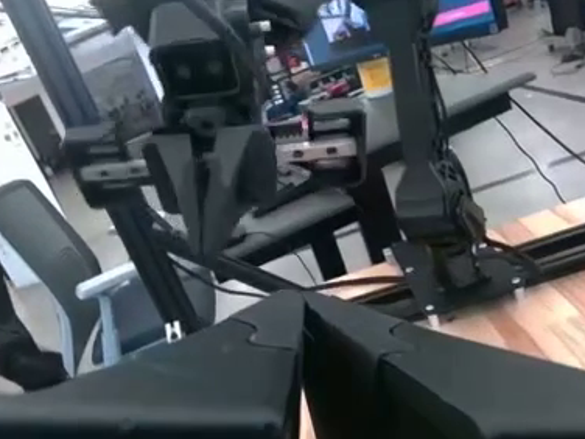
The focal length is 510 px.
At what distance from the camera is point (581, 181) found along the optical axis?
8.656 feet

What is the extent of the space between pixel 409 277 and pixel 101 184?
49.6cm

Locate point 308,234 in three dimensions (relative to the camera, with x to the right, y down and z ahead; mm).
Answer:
(28, 28, 952)

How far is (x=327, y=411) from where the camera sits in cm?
8.3

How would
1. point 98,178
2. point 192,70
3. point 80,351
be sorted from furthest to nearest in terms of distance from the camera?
point 80,351, point 98,178, point 192,70

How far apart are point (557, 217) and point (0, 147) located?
4.128 metres

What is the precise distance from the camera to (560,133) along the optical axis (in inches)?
128.71

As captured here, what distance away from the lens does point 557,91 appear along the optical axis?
13.143 ft

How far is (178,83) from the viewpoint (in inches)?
11.14

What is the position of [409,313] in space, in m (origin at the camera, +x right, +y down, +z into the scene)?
(0.148, 0.120, 0.656)

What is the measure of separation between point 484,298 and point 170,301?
0.392 metres

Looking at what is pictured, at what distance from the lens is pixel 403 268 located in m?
0.738

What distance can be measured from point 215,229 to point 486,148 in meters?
3.514

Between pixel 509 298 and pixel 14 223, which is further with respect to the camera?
pixel 14 223

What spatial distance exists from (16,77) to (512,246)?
454.3 centimetres

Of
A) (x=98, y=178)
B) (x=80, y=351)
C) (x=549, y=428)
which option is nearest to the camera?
(x=549, y=428)

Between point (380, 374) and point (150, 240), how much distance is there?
22.74 inches

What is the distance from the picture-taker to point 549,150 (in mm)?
3098

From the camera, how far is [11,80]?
4121 mm

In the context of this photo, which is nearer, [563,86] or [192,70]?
[192,70]

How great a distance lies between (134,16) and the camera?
316 millimetres

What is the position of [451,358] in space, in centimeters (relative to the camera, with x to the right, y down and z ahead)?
(1.9, 1.7, 6.2)

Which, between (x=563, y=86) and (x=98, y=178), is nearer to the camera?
(x=98, y=178)
